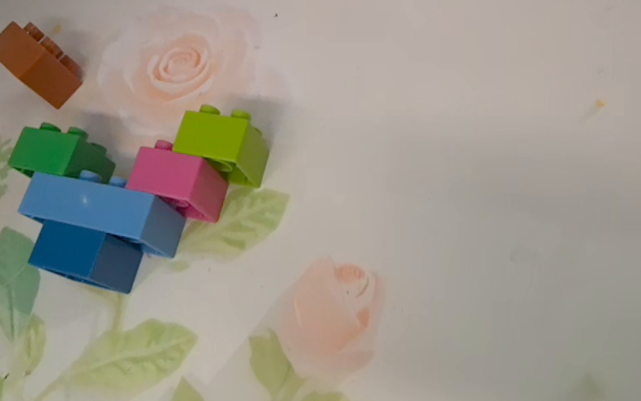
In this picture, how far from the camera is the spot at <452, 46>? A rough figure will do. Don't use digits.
twenty-seven centimetres
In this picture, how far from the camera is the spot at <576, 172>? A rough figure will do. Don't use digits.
twenty-four centimetres
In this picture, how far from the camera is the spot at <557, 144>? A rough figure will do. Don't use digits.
twenty-five centimetres
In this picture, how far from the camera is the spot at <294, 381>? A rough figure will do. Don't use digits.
twenty-four centimetres
